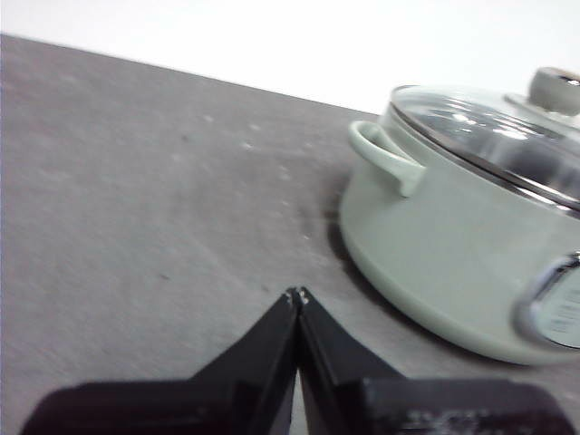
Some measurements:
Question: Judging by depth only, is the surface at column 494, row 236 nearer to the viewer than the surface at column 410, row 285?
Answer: Yes.

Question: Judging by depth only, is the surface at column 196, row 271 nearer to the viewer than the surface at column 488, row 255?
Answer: No.

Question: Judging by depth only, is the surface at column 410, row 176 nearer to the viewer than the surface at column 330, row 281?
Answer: Yes.

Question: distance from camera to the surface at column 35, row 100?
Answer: 477 mm.

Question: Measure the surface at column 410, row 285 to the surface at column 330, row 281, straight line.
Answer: 75 mm.

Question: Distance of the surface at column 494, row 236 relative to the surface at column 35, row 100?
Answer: 500 mm.

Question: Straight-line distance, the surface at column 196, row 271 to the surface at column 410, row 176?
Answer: 173 mm.

